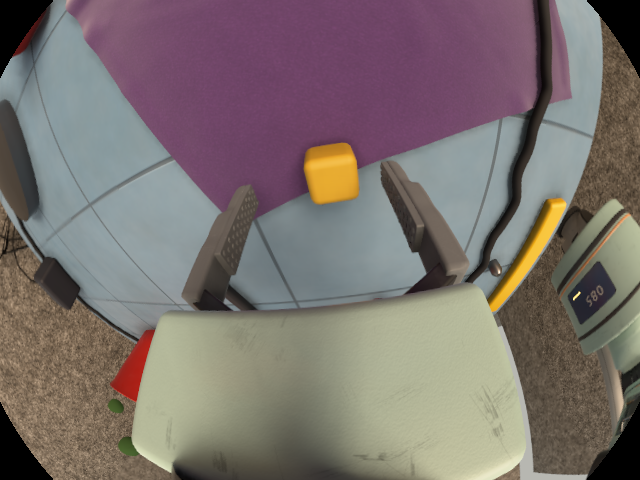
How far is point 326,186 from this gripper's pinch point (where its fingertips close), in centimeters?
0.8

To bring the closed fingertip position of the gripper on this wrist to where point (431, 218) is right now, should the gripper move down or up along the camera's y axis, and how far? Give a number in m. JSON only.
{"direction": "down", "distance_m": 0.027}

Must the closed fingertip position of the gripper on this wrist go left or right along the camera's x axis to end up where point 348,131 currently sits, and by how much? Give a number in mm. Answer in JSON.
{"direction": "right", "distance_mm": 23}

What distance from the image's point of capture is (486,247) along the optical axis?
0.224 meters

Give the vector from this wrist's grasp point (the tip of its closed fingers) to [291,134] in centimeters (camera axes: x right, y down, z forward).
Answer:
(-1.8, -4.1, 1.3)

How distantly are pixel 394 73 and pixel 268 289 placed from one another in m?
0.279

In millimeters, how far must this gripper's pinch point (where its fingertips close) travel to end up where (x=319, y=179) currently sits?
3

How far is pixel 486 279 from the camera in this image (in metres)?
0.290

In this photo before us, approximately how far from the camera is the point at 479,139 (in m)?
0.139

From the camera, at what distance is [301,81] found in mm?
116

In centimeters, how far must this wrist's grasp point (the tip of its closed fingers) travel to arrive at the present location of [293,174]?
4.4

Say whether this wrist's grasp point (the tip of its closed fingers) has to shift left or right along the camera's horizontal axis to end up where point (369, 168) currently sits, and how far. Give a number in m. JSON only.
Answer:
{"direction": "right", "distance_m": 0.043}

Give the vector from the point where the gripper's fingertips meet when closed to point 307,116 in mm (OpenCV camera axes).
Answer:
(-6, -50, 4)

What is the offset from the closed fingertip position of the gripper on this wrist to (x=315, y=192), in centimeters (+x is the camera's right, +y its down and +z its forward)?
(-0.1, 0.5, 0.8)

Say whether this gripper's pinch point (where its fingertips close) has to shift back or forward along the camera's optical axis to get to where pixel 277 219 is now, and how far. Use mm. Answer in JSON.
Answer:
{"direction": "forward", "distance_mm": 72}

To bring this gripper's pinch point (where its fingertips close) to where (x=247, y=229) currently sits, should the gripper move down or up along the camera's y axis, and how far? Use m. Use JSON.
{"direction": "down", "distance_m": 0.030}

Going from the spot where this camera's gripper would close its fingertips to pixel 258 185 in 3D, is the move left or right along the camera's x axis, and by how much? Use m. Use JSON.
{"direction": "left", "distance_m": 0.049}

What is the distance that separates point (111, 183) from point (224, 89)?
0.179 m

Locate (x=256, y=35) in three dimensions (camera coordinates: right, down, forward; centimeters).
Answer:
(-4.1, -13.1, 9.0)

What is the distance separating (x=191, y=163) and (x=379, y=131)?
0.501ft
